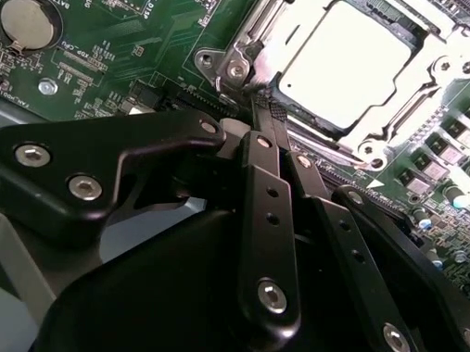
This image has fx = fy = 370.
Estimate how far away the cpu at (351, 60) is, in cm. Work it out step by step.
Actual span ≈ 4.2 cm
Endpoints: (315, 114), (377, 22)
Span in the image = √((377 − 315)² + (114 − 22)²) = 111 px
Depth = focal length × actual span ÷ span in the image = 370 × 4.2 ÷ 111 = 14.0 cm
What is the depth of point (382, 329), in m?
0.07
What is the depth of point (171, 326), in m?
0.06
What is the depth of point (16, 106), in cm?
16.2
